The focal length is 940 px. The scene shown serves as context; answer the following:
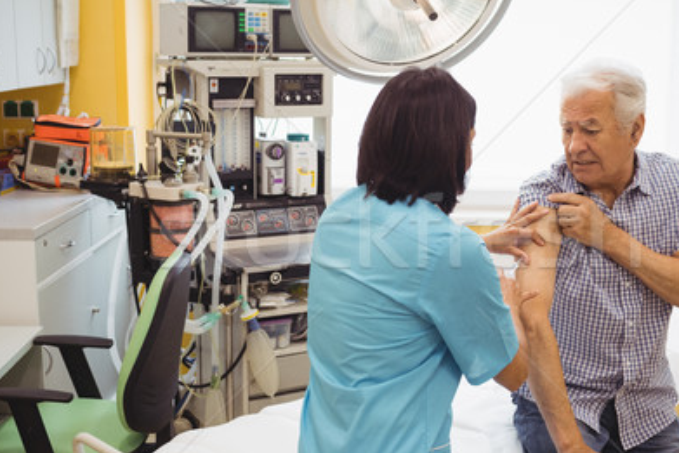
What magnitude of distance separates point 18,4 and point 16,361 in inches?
50.5

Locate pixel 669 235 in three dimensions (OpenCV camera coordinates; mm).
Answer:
(670, 18, 1866)

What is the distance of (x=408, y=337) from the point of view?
143 centimetres

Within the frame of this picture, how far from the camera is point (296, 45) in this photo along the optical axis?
3139mm

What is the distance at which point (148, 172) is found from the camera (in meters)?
3.06

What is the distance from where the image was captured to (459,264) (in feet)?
4.62

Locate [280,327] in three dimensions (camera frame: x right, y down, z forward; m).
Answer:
(-0.19, 0.33, 3.12)

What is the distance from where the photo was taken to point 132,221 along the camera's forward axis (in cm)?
288

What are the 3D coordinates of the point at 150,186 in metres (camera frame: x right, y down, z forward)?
(-0.56, -0.12, 2.84)

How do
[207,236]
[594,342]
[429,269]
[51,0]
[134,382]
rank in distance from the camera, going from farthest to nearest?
[51,0] > [207,236] > [134,382] > [594,342] > [429,269]

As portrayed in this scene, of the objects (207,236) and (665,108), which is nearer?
(207,236)

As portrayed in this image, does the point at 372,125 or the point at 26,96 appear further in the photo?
the point at 26,96

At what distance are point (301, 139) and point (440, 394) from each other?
187 centimetres

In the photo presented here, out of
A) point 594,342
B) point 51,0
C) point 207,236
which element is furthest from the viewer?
point 51,0

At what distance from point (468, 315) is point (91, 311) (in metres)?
2.14

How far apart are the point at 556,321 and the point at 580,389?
14 cm

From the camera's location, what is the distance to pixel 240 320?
3.06 m

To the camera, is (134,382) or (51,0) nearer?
(134,382)

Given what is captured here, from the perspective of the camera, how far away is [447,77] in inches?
58.3

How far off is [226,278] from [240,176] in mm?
396

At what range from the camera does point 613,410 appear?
1.86 metres

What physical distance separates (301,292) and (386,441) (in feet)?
5.78

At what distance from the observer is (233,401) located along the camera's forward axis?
3.14 metres
